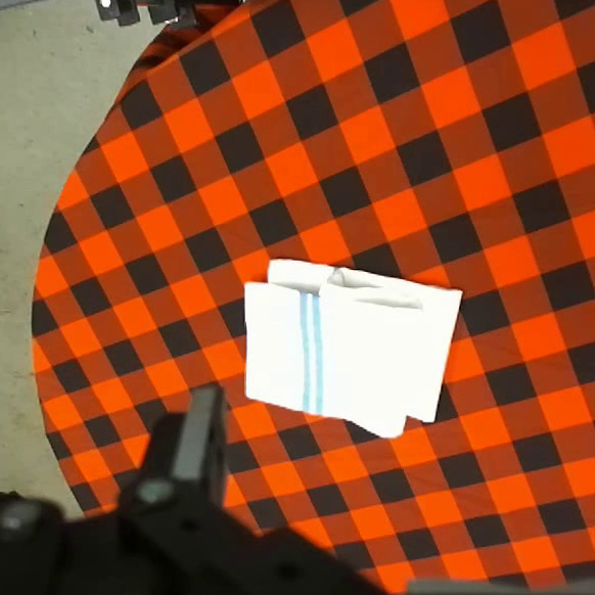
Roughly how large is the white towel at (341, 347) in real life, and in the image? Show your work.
True size ~ 20.8 cm
Opposite edges: (246, 328), (444, 368)
Size in the image = sqrt((444 - 246)**2 + (368 - 328)**2) = 202 px
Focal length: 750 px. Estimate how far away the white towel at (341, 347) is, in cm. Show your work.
Distance from the camera = focal length * true size / size in the image = 750 * 20.8 / 202 = 77.2 cm
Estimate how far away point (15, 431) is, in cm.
205.9
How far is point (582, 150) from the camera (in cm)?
64.3
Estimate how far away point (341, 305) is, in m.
0.724
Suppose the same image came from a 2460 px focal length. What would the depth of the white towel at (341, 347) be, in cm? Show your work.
Distance from the camera = focal length * true size / size in the image = 2460 * 20.8 / 202 = 253.3 cm
